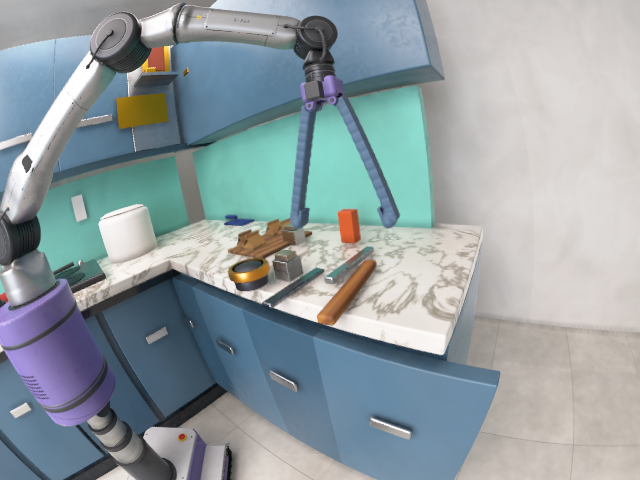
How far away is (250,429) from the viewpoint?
1.184m

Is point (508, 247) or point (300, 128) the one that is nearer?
point (300, 128)

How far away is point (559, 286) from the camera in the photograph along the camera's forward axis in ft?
4.340

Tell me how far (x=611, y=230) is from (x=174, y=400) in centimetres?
278.3

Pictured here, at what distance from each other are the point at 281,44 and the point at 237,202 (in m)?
1.342

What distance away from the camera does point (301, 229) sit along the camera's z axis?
1070 millimetres

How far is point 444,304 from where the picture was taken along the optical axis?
1.713 ft

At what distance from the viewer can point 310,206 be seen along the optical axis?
1343 mm

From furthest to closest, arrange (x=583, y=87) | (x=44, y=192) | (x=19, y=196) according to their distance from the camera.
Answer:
1. (x=583, y=87)
2. (x=44, y=192)
3. (x=19, y=196)

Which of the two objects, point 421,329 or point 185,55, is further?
point 185,55

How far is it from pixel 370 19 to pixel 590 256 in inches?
72.08

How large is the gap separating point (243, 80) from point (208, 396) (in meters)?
1.745

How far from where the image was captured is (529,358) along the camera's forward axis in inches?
48.44

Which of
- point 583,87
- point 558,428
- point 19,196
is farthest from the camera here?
point 583,87

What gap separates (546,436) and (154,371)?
6.449 ft

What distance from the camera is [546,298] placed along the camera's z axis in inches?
55.20

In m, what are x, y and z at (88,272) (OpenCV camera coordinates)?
(-1.178, 0.165, 1.033)

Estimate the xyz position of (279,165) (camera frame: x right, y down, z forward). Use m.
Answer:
(-0.211, -0.388, 1.378)

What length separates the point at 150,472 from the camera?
1.957 feet

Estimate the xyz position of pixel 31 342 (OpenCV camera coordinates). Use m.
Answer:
(-0.675, 0.240, 0.346)

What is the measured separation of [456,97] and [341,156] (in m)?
0.966

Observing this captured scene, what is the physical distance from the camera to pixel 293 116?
3.998 feet
